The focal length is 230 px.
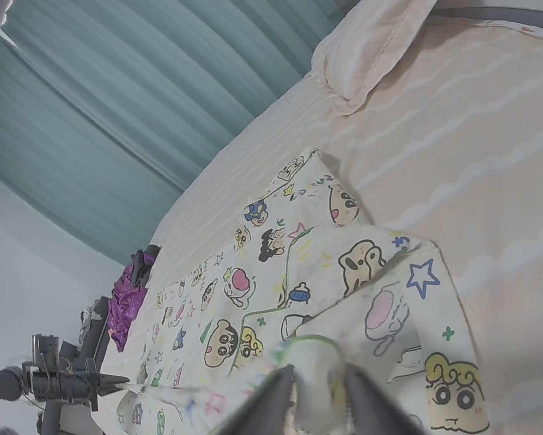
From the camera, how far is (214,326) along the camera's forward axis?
0.250 meters

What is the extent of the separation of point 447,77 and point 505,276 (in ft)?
0.971

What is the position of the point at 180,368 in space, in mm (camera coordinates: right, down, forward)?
(-145, 214, 285)

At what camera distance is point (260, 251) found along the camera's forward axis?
11.30 inches

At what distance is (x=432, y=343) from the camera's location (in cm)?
9.4

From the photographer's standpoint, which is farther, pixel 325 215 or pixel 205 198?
pixel 205 198

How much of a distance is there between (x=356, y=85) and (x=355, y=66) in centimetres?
3.7

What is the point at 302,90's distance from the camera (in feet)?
2.627

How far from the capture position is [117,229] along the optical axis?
217.4 cm

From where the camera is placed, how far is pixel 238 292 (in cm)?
26.4

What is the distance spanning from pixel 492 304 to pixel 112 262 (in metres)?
3.177

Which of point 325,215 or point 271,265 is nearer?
point 325,215

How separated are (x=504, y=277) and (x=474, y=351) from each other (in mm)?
48

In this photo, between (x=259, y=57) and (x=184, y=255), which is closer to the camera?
(x=184, y=255)

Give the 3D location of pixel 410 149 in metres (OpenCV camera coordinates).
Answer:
(0.144, -0.077, 0.211)

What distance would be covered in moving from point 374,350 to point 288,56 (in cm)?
159.4

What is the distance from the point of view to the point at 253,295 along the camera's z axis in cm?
25.3

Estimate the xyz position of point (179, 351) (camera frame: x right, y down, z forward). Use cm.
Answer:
(-15.9, 21.0, 32.3)

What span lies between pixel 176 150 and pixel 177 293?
4.891 feet

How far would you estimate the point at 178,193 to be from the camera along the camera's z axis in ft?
6.285

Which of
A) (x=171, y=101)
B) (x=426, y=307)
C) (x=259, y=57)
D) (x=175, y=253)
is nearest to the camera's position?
(x=426, y=307)

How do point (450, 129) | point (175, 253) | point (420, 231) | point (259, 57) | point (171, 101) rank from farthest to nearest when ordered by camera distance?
point (171, 101) → point (259, 57) → point (175, 253) → point (450, 129) → point (420, 231)

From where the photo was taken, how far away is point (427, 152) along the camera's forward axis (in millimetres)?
189
